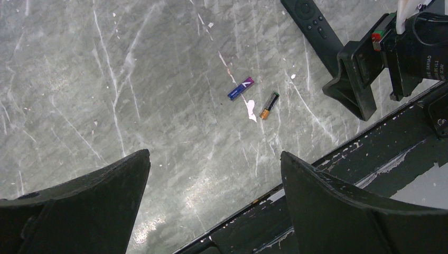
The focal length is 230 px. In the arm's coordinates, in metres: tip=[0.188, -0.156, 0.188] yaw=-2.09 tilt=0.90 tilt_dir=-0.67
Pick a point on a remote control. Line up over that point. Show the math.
Remote control: at (325, 42)
Where the gripper would land: (195, 140)
Gap right in the picture ≈ 0.190 m
Gap up in the picture ≈ 0.148 m
Picture right, in the arm's axes = (cos(yaw), sin(yaw)) = (cos(-2.09), sin(-2.09)) = (-0.496, -0.868)
Picture up, in the arm's axes = (-sin(yaw), cos(yaw)) = (0.868, -0.496)
Move = gap right × picture right + gap up × picture up = 0.190 × (-0.496, -0.868) + 0.148 × (0.868, -0.496) = (0.034, -0.238) m
Target = tip + move = (0.188, -0.156) + (0.034, -0.238) = (0.222, -0.394) m
Length of the move = √(0.034² + (-0.238)²) = 0.240 m
Lined up before the move (within 0.02 m)? 0.240 ≥ 0.02, so no
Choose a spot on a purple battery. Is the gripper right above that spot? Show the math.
Purple battery: at (246, 84)
Where the gripper would land: (195, 140)
Gap right in the picture ≈ 0.070 m
Gap up in the picture ≈ 0.081 m
Picture right, in the arm's axes = (cos(yaw), sin(yaw)) = (cos(-2.09), sin(-2.09)) = (-0.496, -0.868)
Picture up, in the arm's axes = (-sin(yaw), cos(yaw)) = (0.868, -0.496)
Move = gap right × picture right + gap up × picture up = 0.070 × (-0.496, -0.868) + 0.081 × (0.868, -0.496) = (0.036, -0.101) m
Target = tip + move = (0.188, -0.156) + (0.036, -0.101) = (0.224, -0.257) m
Length of the move = √(0.036² + (-0.101)²) = 0.107 m
Lined up (within 0.02 m)? 0.107 ≥ 0.02, so no
